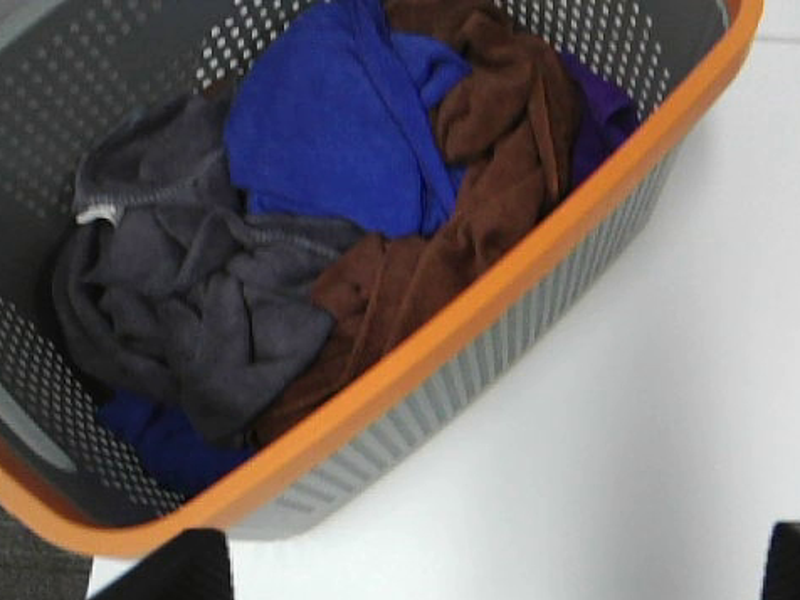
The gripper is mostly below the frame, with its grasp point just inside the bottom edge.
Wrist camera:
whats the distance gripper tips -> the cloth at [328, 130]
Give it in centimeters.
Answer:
39.9
